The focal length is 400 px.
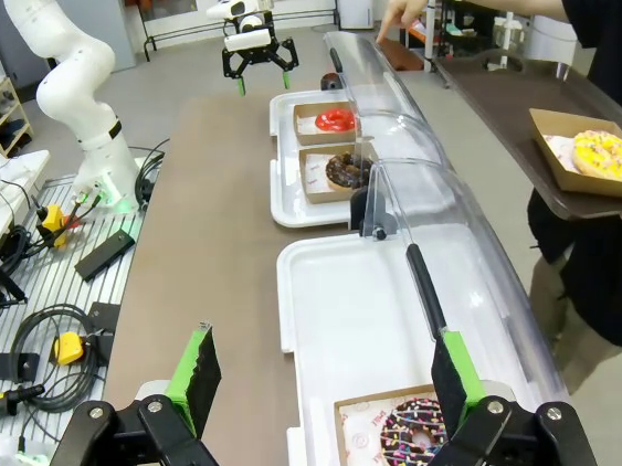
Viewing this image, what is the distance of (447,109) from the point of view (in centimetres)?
261.6

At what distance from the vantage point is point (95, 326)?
2.304ft

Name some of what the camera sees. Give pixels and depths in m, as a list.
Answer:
- sprinkled donut (420, 442): 0.372 m

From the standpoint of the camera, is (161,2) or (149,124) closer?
(149,124)

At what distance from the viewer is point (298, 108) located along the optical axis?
2.908 ft

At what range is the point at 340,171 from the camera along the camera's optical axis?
0.71m

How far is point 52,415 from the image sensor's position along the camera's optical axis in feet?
1.89

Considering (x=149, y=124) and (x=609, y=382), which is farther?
(x=149, y=124)

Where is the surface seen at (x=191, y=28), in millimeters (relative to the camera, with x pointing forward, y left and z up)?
(3871, 1307, 2243)

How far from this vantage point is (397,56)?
10.472 feet

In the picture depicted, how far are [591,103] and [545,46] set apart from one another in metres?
2.88

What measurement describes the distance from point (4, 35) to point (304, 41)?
12.091 feet

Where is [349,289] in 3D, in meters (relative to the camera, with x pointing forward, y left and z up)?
(0.559, -0.054, -0.080)

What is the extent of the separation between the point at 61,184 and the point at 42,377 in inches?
25.59

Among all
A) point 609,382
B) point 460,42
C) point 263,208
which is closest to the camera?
point 263,208

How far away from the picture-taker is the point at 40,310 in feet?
2.43

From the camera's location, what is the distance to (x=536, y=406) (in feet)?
1.28

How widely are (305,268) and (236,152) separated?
350mm
